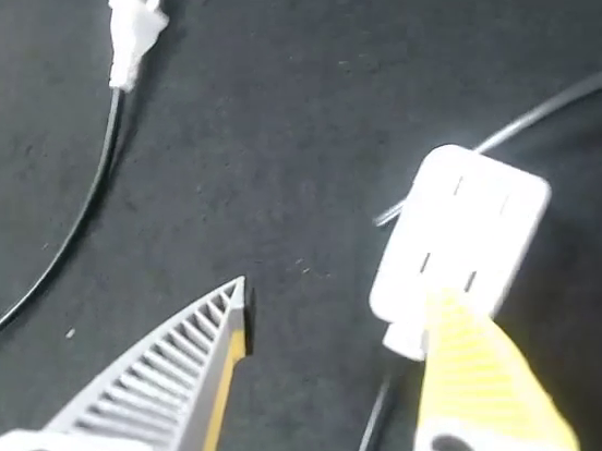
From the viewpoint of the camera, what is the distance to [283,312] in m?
0.165

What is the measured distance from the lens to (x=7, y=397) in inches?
7.73

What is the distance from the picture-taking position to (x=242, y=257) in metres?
0.175

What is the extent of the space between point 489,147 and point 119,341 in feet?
0.477

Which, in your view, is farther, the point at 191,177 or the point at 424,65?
the point at 191,177

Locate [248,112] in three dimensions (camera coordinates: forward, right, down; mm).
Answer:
(190, -20, -44)

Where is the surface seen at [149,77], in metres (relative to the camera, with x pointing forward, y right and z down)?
(0.211, -0.066, -0.064)

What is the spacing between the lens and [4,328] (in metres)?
0.205

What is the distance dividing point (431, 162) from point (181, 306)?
0.332 feet

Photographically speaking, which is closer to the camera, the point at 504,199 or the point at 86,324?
the point at 504,199

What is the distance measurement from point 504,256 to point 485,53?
7.5 cm

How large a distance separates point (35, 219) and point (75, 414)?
0.159m

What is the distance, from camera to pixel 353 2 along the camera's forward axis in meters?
0.186

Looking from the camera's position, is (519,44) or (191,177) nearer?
(519,44)

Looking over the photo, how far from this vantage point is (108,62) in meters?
0.223

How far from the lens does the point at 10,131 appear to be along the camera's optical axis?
9.21 inches

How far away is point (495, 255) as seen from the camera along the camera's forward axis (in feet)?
0.415

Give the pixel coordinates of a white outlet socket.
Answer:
(459, 235)
